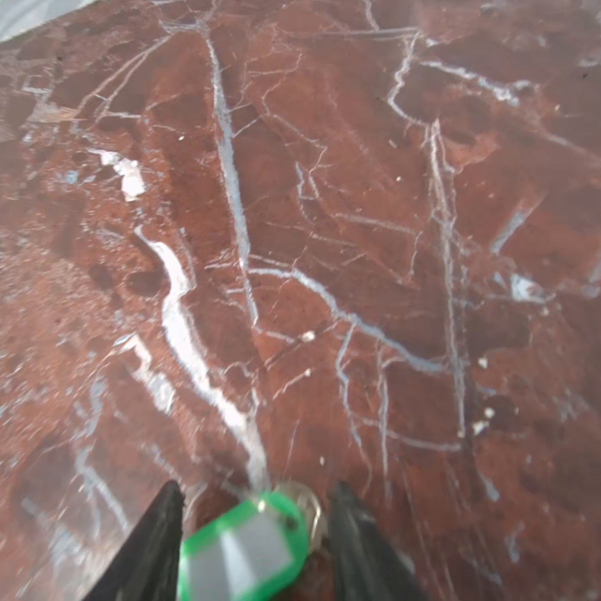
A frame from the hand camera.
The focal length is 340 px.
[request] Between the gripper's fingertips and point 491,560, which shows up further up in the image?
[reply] the gripper's fingertips
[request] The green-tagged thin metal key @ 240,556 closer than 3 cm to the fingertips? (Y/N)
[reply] Y
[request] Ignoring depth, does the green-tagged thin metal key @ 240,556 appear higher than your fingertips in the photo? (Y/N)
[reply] N
